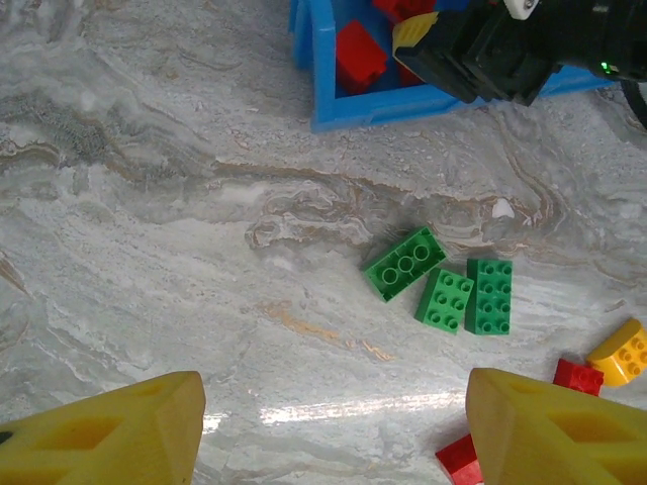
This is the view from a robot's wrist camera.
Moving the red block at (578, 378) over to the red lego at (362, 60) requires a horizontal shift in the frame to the left.
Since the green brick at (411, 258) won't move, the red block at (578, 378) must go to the left in the image to meet it.
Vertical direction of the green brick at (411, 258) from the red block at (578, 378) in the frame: up
